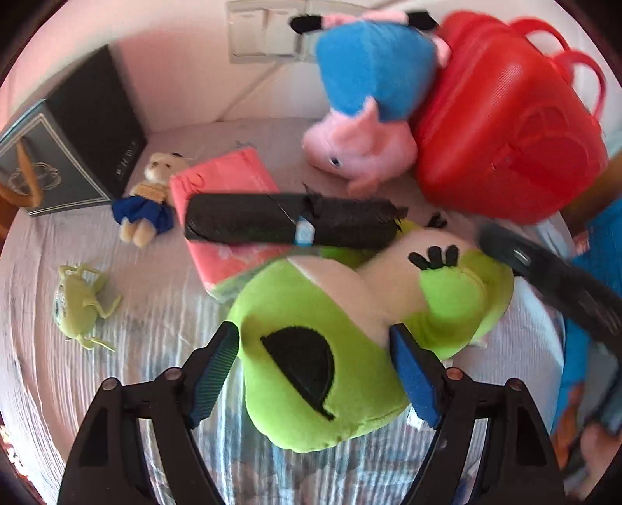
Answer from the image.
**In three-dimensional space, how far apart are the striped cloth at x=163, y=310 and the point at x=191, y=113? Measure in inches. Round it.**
I get 10 inches.

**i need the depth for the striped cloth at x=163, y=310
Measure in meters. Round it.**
0.20 meters or so.

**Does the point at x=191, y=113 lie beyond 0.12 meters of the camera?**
yes

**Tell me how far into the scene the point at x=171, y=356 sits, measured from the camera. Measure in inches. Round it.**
Looks like 7 inches.

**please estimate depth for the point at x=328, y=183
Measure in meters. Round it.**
0.26 meters from the camera.

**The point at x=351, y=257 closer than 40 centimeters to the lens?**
yes

